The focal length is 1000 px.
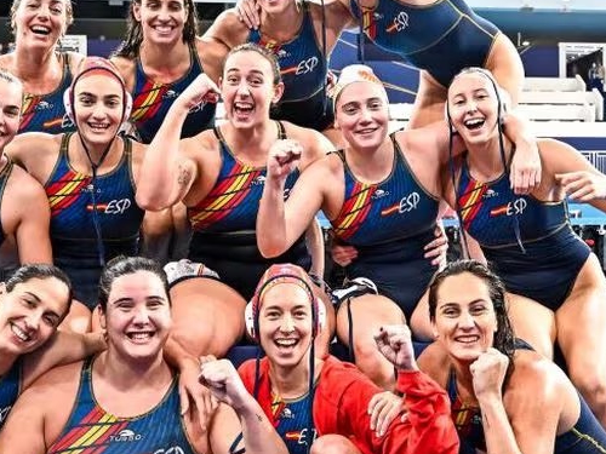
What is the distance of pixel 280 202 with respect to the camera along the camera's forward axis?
2.94m

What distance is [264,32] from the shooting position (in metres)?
3.80

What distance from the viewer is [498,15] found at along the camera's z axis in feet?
64.6

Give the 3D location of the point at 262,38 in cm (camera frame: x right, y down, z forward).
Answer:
(-16, -72, 383)

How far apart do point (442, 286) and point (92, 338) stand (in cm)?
98

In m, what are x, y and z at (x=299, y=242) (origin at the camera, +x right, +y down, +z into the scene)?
(-0.01, 0.05, 3.28)

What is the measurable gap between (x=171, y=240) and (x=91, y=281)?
32 cm

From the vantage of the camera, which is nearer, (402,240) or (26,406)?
(26,406)

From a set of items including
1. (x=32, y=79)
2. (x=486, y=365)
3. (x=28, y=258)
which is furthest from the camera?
(x=32, y=79)

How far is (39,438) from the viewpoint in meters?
2.59

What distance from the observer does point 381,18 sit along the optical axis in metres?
3.69

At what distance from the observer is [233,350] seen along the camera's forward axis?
9.90ft

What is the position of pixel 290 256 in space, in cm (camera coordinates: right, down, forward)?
(-4, 9, 326)

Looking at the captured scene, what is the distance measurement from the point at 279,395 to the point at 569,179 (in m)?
1.12

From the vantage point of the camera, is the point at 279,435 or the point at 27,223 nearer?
the point at 279,435

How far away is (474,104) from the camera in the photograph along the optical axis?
10.3ft

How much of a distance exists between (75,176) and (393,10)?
1315mm

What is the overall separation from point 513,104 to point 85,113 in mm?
1492

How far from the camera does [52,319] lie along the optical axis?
8.44 feet

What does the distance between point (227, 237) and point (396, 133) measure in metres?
0.67

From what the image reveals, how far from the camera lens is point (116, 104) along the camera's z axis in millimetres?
3091

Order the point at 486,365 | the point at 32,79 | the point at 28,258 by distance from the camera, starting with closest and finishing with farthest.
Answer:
the point at 486,365
the point at 28,258
the point at 32,79
